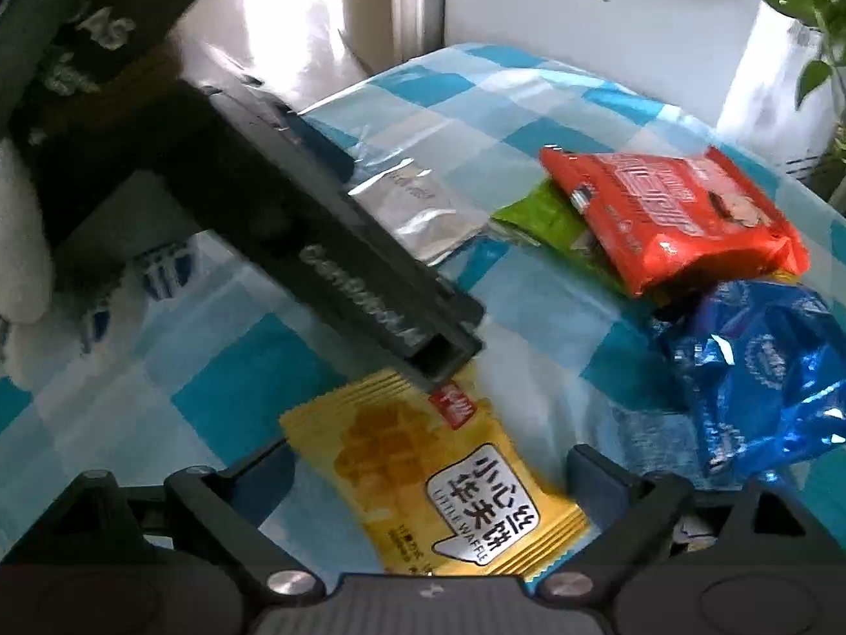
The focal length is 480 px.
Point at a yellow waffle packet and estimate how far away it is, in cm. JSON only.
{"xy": [429, 471], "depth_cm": 13.3}
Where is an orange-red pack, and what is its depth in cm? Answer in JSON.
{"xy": [690, 221], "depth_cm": 16.7}
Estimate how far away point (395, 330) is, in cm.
10.0
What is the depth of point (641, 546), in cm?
6.3
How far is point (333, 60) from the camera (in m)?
0.968
